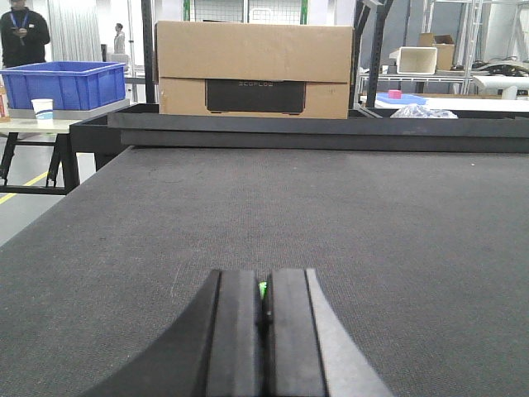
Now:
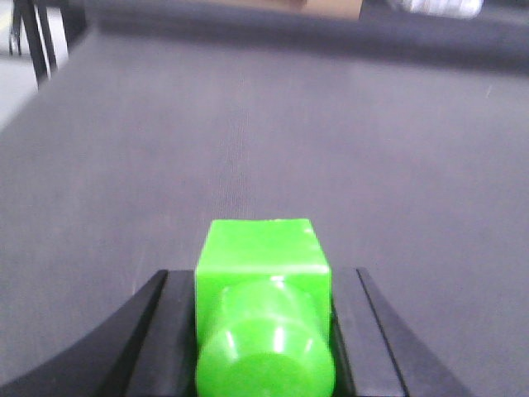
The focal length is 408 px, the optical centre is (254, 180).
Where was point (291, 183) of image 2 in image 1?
[304, 224]
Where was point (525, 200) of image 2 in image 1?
[521, 226]
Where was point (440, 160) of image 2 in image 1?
[438, 206]
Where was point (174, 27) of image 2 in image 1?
[194, 137]
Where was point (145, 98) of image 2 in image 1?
[173, 182]
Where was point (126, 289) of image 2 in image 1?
[165, 291]
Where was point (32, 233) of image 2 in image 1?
[81, 262]
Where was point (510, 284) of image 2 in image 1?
[518, 276]
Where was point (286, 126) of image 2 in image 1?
[295, 192]
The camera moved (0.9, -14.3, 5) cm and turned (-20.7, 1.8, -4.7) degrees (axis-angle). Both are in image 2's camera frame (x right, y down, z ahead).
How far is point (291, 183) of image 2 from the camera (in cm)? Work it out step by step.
Match in image 1: (304, 224)
Lens distortion: small
Without the rotation = (304, 224) rotated by (20.7, -1.8, 4.7) degrees = (294, 78)
Shift in y = 78 - 183 = -105 px
Pixels from centre = 78 - 180 = -102 px
Depth = (focal length × move down - pixels from centre × move ahead) / shift = (408 × (-14.3) - (-102) × 5) / (-105) = (-5834.4 - (-510)) / (-105) = -5324.4 / (-105) = 50.7 cm
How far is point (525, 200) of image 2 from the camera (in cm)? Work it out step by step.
Match in image 1: (521, 226)
Lens distortion: small
Without the rotation = (521, 226) rotated by (20.7, -1.8, 4.7) degrees = (508, 99)
Shift in y = 99 - 200 = -101 px
Pixels from centre = 99 - 180 = -81 px
Depth = (focal length × move down - pixels from centre × move ahead) / shift = (408 × (-14.3) - (-81) × 5) / (-101) = (-5834.4 - (-405)) / (-101) = -5429.4 / (-101) = 53.8 cm
